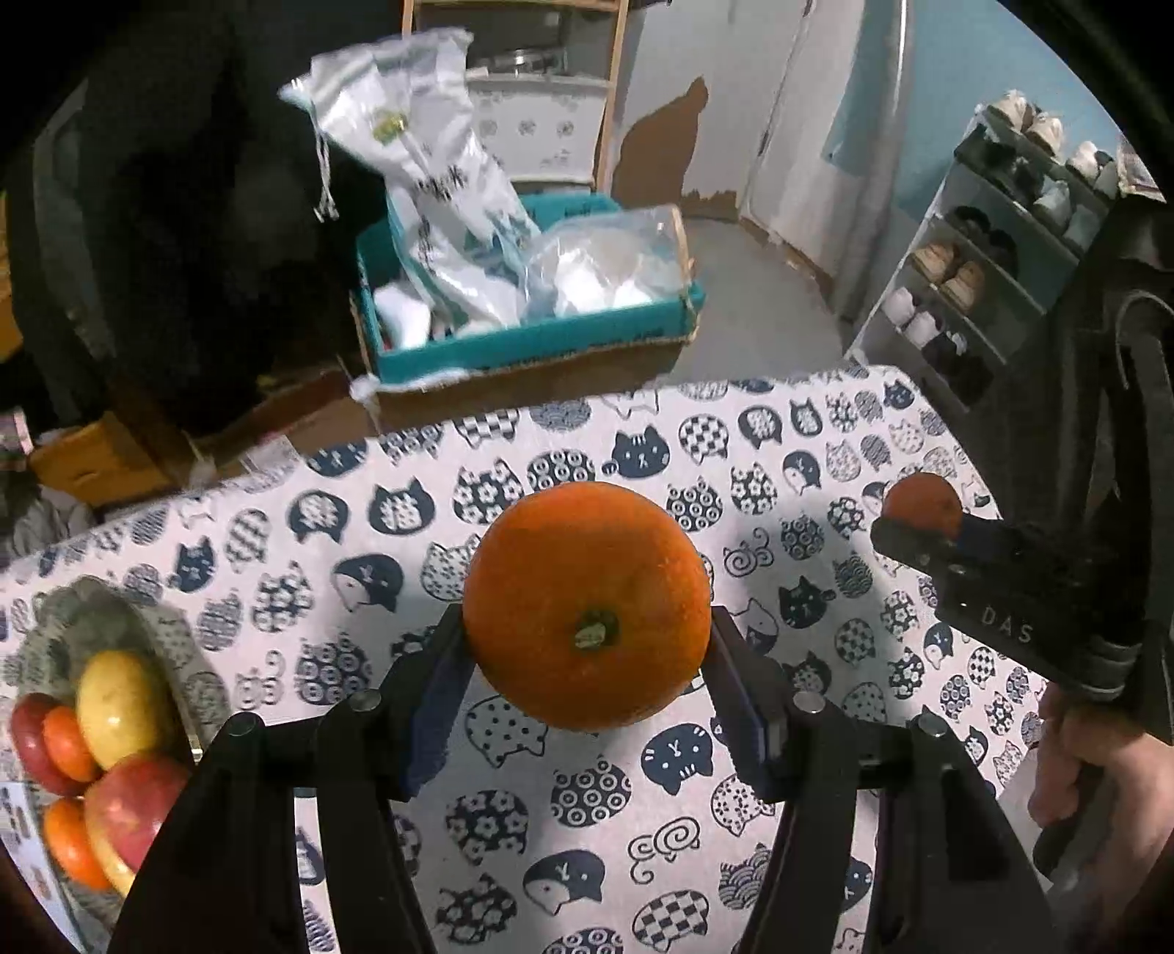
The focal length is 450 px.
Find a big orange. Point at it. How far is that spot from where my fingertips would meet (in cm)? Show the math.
Where the fingertips would meet: at (582, 612), depth ≈ 13.1 cm
Big orange: at (588, 604), depth ≈ 8.7 cm
Forward = object depth − fingertip depth = 8.7 − 13.1 = -4.4 cm
Right of the fingertips ≈ 0.1 cm
Down from the fingertips ≈ -1.3 cm
Straight-line distance = √(forward² + right² + down²) = √((-4.4)² + 0.1² + (-1.3)²) = 4.6 cm
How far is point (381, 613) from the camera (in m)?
0.21
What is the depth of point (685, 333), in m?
0.48
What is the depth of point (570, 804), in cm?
18.2
